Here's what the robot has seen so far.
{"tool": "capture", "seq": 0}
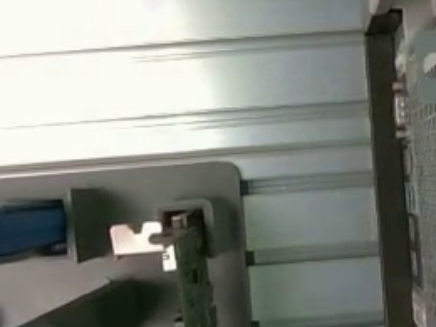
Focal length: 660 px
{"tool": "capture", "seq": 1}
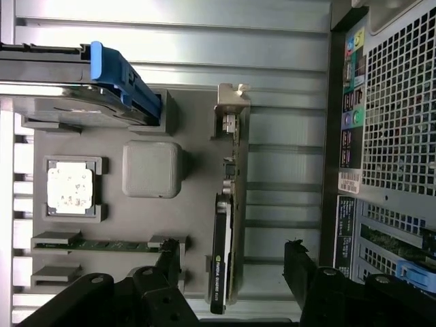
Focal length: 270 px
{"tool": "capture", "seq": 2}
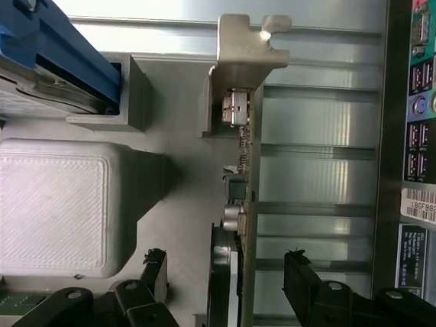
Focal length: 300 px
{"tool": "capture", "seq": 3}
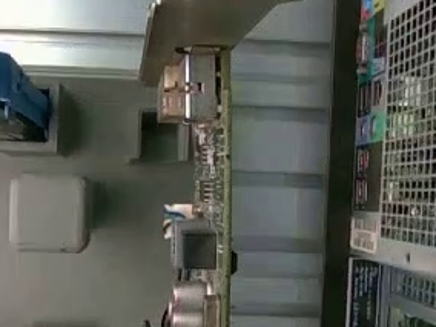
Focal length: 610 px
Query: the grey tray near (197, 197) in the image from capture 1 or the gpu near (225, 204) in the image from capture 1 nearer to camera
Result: The gpu
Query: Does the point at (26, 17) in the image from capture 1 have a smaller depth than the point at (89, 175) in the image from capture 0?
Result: Yes
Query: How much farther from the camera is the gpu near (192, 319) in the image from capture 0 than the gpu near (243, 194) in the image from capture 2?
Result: 17.1cm
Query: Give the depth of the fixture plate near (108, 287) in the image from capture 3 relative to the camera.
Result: 35.2cm
